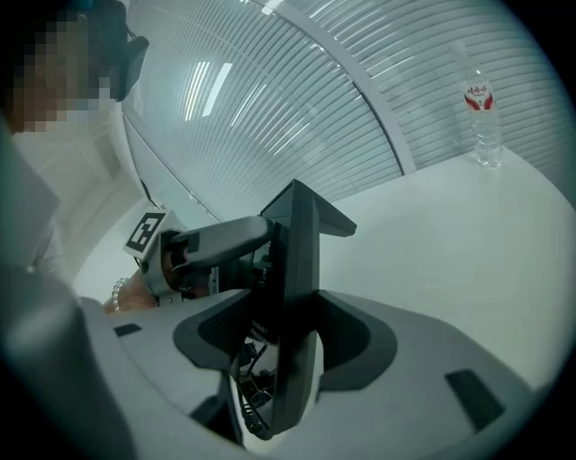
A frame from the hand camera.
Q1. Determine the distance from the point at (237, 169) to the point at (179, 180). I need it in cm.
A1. 64.8

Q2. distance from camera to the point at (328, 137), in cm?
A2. 34.0

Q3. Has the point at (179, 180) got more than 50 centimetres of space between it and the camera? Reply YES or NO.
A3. YES.

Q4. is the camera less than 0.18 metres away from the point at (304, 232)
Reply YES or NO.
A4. YES.

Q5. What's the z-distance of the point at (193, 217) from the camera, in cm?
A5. 121.0

